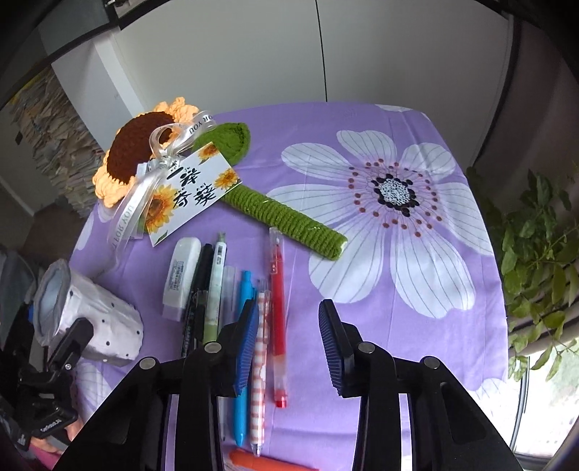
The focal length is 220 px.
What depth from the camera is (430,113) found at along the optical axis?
44.4 centimetres

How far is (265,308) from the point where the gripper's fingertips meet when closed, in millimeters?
37

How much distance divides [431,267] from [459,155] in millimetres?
671

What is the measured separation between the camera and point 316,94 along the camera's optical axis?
18.48 inches

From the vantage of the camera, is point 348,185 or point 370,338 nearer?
point 370,338

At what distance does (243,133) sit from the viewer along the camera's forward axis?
0.843ft

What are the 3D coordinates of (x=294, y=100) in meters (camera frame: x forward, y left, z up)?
(0.491, -0.018, 0.384)

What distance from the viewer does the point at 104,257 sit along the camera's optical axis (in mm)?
225

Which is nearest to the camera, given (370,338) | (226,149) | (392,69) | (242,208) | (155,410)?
(155,410)

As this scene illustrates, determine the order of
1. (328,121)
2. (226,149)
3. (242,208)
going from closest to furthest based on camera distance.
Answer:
(242,208)
(226,149)
(328,121)

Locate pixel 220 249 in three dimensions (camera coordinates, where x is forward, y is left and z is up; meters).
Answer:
(0.187, 0.058, -0.001)

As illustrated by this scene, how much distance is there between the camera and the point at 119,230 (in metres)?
0.18

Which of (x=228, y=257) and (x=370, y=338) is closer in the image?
(x=370, y=338)

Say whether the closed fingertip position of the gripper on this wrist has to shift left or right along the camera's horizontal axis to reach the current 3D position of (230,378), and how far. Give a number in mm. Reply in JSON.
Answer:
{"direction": "left", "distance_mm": 21}

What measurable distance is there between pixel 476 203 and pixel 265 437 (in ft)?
1.00

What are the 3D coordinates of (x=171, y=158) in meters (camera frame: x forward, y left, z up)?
(0.219, 0.135, 0.104)

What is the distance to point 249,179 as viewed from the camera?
23.9cm

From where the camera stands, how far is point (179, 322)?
0.17m

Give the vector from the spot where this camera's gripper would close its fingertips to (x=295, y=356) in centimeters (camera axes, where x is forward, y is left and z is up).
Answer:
(1.9, -0.5, -4.2)

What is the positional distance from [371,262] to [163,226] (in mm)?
194

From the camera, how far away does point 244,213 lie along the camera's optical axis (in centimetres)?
21.7

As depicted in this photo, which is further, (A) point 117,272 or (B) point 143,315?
(A) point 117,272

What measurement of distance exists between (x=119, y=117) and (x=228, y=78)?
0.35 m

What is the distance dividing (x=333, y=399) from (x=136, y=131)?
0.37 meters

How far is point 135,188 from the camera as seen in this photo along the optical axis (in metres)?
0.18

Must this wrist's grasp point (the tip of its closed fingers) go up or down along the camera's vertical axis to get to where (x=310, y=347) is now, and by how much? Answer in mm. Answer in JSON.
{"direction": "down", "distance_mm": 36}

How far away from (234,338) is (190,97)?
2.138 ft
